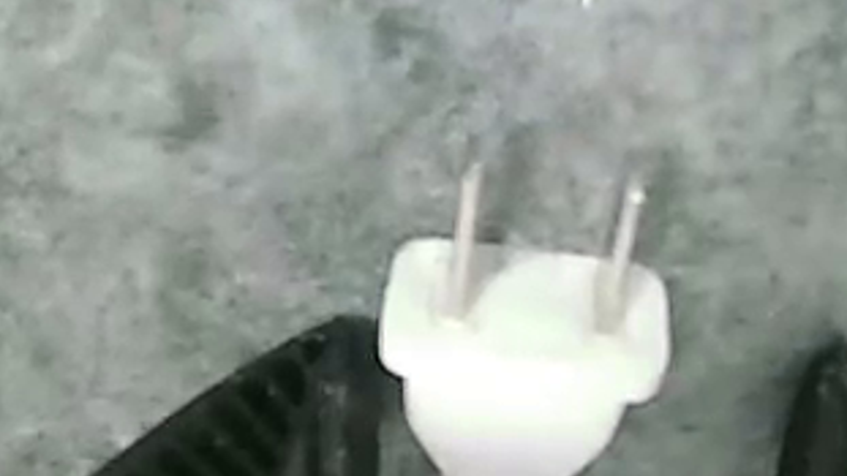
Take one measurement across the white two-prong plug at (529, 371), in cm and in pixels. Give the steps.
True span ≈ 2.4 cm
Edge pixels: (406, 402), (668, 338)
Span in the image = sqrt((668 - 406)^2 + (402 - 338)^2) = 270 px
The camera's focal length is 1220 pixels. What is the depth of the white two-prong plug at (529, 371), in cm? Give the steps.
Distance from the camera = focal length * true span / span in the image = 1220 * 2.4 / 270 = 10.8 cm
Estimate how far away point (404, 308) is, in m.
0.111
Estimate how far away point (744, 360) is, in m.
0.117
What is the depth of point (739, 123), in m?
0.106
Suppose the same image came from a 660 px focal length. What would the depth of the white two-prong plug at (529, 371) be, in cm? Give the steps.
Distance from the camera = focal length * true span / span in the image = 660 * 2.4 / 270 = 5.9 cm
